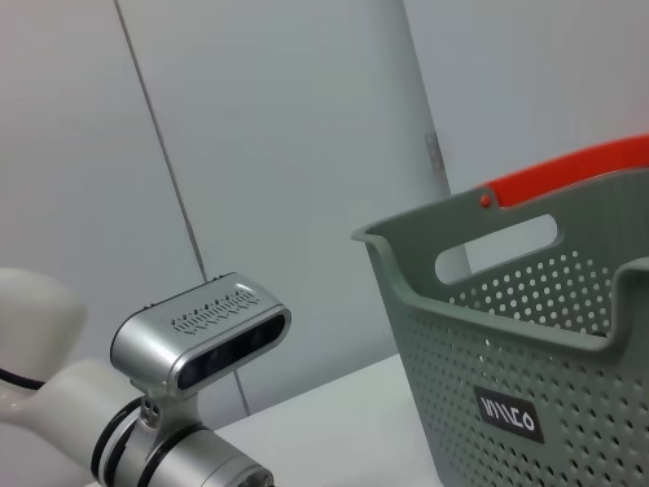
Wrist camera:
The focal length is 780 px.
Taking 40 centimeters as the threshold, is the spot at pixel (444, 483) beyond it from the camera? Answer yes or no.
yes

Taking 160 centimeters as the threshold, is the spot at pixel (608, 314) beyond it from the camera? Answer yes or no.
no

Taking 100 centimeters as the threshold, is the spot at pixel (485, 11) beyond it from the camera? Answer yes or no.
no

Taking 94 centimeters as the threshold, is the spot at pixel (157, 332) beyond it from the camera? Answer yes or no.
no

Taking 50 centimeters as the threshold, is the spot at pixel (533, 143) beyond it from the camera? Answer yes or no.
yes

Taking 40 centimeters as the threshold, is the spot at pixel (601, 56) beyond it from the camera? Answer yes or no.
yes

